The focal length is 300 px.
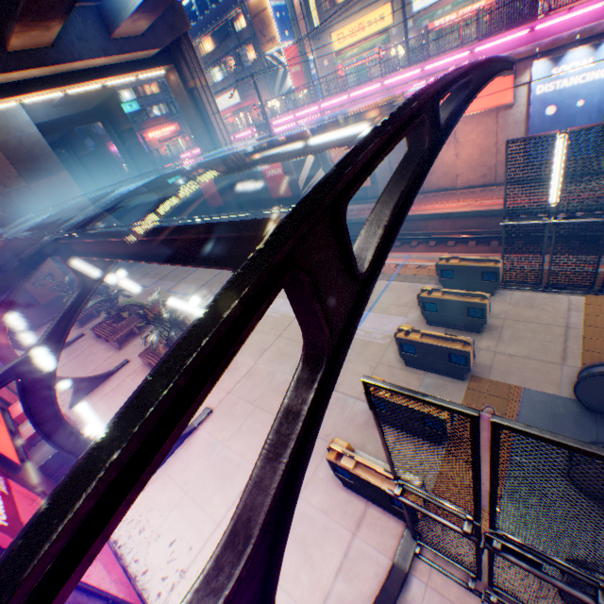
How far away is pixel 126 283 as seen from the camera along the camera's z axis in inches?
1003

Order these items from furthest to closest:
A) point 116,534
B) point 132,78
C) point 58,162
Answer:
point 58,162
point 132,78
point 116,534

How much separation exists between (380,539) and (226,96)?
48613 millimetres

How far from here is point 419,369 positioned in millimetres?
9148

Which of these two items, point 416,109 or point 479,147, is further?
point 479,147

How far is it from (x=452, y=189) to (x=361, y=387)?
15436 millimetres

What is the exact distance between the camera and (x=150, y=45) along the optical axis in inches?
752

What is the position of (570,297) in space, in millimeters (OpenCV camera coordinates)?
(8432, -133, 9484)

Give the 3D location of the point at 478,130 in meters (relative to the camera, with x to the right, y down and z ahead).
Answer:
(9.48, -9.23, 16.27)

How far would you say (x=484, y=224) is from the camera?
16203 mm

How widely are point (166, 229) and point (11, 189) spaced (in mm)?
28042

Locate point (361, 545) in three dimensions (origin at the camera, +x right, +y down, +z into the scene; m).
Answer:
(1.22, 4.98, 6.17)

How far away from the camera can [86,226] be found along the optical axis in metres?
7.15

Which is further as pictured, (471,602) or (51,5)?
(51,5)

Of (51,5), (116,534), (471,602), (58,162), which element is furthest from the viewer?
(58,162)

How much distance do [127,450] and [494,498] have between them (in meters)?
3.82

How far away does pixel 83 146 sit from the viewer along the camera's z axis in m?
39.7

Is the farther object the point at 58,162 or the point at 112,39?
the point at 58,162

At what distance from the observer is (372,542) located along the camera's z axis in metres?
6.16

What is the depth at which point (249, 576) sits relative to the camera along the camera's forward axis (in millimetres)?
2320

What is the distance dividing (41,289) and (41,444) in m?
20.4

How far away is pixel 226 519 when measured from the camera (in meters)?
7.45

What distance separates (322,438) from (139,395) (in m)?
7.61
